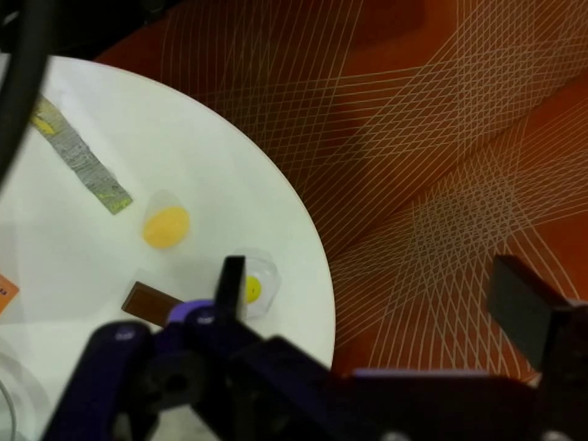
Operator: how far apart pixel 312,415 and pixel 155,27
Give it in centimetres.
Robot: 74.9 cm
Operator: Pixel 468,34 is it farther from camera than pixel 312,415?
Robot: yes
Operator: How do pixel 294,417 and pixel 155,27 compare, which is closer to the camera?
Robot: pixel 294,417
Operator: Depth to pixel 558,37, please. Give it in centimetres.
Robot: 87.7 cm
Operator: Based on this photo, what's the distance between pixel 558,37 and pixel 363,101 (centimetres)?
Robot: 41.8 cm
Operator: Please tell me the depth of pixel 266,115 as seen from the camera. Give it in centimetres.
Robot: 75.0 cm
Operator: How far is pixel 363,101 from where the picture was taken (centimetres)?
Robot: 79.2 cm
